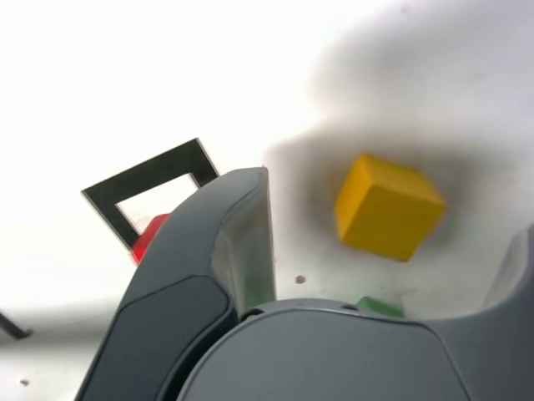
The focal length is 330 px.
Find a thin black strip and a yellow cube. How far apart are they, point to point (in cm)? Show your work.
Thin black strip: pixel (188, 158), depth ≈ 20.5 cm
Yellow cube: pixel (388, 208), depth ≈ 16.4 cm
Offset in the image plane ≈ 11.4 cm
Depth offset = 20.5 − 16.4 = 4.1 cm
Straight-line distance = √(offset in the image plane² + depth offset²) = √(11.4² + 4.1²) = 12.1 cm
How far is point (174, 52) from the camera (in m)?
0.174
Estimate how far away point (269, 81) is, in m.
0.177
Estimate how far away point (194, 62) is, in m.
0.175
